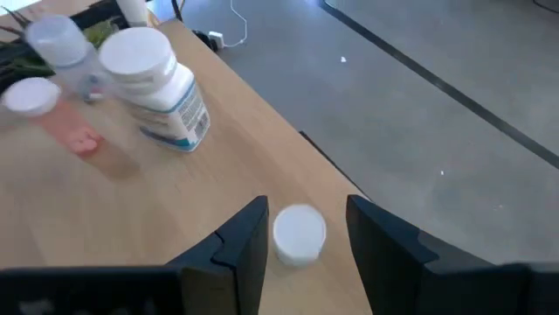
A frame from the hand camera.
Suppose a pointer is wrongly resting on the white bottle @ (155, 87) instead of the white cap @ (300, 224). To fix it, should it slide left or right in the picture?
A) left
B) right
B
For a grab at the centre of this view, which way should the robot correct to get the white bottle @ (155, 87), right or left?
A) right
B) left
B
